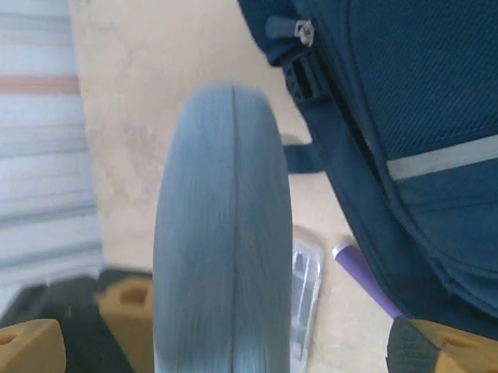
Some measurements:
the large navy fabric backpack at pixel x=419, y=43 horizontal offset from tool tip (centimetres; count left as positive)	-8
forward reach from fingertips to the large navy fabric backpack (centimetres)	12
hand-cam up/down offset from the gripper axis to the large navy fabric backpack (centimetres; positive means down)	-5
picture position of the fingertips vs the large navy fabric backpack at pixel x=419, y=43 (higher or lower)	lower
